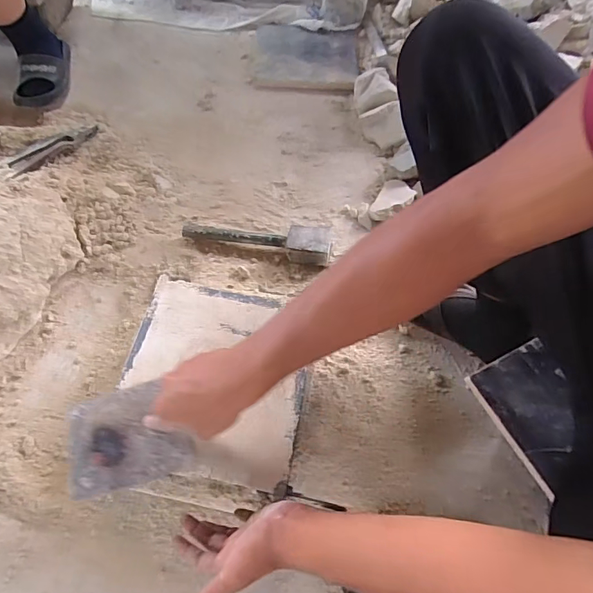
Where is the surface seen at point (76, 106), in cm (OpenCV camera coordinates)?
(-48.1, -41.6, 91.0)

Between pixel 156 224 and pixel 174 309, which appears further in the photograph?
pixel 156 224

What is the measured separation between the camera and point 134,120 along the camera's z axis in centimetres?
90.7

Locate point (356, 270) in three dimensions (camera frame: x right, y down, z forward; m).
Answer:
(0.046, -0.021, 0.339)

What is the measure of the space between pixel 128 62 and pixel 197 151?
0.345 meters

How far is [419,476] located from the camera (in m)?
0.612

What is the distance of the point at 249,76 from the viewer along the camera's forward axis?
99.0 centimetres

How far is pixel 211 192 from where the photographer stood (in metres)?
0.834

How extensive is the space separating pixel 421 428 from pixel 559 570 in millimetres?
362

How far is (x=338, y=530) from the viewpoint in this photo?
15.62 inches

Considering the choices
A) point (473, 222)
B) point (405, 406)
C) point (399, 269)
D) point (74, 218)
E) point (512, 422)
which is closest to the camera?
point (473, 222)

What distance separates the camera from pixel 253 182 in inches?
33.49

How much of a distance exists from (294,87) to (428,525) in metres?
0.915

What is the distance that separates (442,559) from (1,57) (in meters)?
1.284

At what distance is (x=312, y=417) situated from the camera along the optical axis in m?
0.633

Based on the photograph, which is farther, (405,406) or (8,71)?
(8,71)

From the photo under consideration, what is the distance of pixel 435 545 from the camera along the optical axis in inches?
13.45

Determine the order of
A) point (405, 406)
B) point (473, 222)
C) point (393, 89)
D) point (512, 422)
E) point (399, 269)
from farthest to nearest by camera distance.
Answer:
1. point (393, 89)
2. point (405, 406)
3. point (512, 422)
4. point (399, 269)
5. point (473, 222)

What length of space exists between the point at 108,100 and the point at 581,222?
97.3cm

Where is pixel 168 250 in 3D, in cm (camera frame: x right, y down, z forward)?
(-23.0, -8.4, 76.5)

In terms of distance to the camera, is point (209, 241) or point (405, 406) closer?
point (405, 406)

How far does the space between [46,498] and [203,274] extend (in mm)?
380

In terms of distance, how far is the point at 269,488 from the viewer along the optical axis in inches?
19.06
